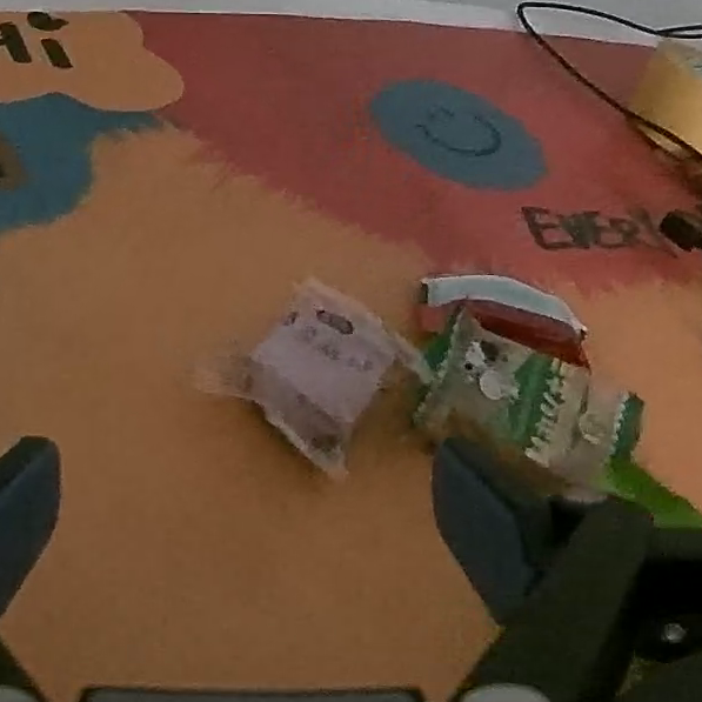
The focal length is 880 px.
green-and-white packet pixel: column 517, row 394
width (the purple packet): 1.5 inches
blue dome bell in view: N
